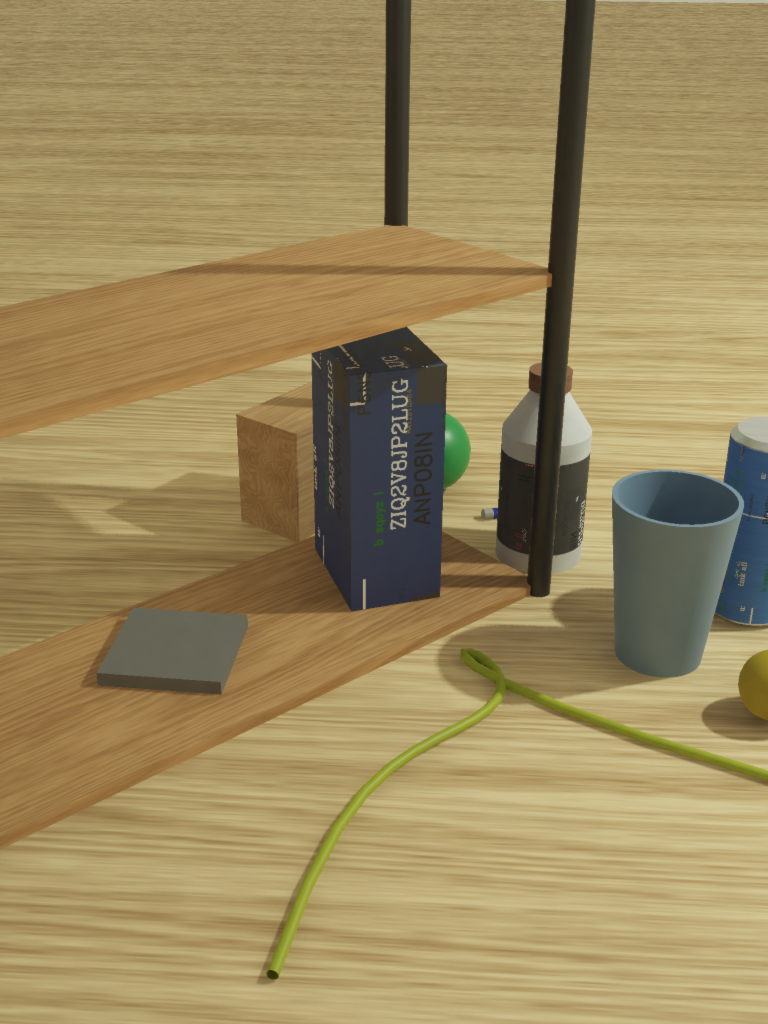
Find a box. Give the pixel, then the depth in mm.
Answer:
(379, 467), 806 mm

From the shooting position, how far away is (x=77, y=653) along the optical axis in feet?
2.630

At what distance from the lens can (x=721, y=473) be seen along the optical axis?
106.5 cm

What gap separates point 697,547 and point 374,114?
2038mm

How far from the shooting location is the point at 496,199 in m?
1.936

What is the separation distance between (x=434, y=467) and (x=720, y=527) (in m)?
0.186

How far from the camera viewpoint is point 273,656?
0.800 metres

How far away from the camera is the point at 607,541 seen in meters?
0.956

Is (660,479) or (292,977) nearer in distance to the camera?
(292,977)

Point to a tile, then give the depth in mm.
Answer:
(174, 651), 788 mm

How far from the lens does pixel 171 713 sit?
746 millimetres

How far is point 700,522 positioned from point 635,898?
0.268m

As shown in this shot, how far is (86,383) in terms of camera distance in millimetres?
611

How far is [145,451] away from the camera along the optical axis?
1.097 m

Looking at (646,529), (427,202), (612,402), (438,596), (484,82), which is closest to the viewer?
(646,529)

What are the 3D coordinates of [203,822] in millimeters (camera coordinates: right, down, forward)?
(-96, 165, 673)

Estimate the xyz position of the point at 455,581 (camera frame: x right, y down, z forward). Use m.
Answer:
(0.050, 0.049, 0.886)

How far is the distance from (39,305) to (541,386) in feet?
1.033

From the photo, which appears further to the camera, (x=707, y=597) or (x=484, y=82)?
(x=484, y=82)
